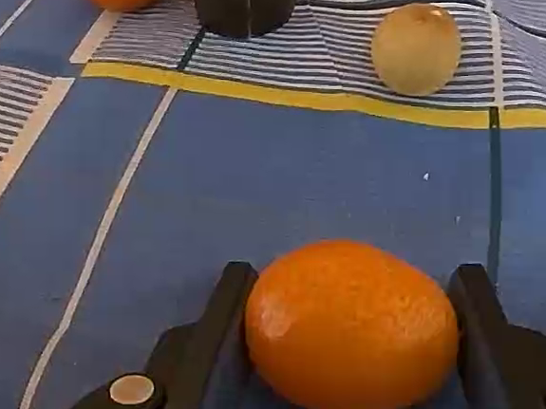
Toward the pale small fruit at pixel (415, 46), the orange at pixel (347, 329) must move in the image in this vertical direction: up.
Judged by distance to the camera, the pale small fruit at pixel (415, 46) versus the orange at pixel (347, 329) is farther.
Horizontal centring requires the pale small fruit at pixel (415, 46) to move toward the left.
